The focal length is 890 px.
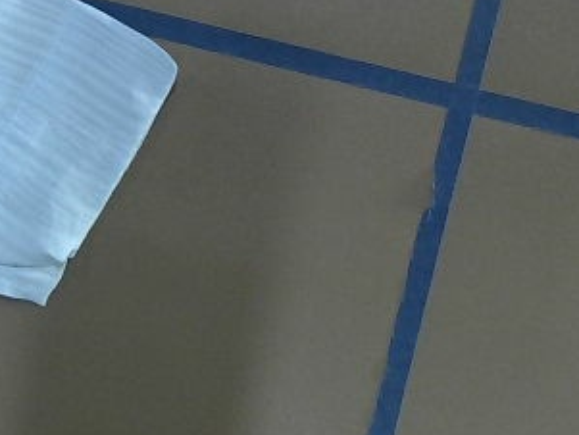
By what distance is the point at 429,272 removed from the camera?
349 millimetres

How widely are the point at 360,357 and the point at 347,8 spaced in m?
0.137

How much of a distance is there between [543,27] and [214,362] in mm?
185

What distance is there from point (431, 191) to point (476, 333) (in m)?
0.058

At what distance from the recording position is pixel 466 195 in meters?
0.348

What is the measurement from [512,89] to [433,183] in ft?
0.159

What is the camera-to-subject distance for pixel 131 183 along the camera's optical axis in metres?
0.355

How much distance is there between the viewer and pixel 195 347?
1.160 feet

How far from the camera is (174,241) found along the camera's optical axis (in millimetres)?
354

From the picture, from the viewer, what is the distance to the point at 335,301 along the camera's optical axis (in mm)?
351

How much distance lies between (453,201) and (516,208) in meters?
0.025

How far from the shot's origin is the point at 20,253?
0.352 m

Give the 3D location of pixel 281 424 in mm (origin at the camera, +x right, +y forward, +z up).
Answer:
(-3, 352, -81)

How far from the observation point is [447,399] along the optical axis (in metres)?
0.349

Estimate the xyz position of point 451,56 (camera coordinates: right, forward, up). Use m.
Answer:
(0.064, 0.348, 0.063)

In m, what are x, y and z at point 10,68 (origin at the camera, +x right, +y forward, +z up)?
(-0.111, 0.353, 0.059)

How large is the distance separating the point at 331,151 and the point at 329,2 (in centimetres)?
5.9

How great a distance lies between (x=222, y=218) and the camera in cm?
35.3
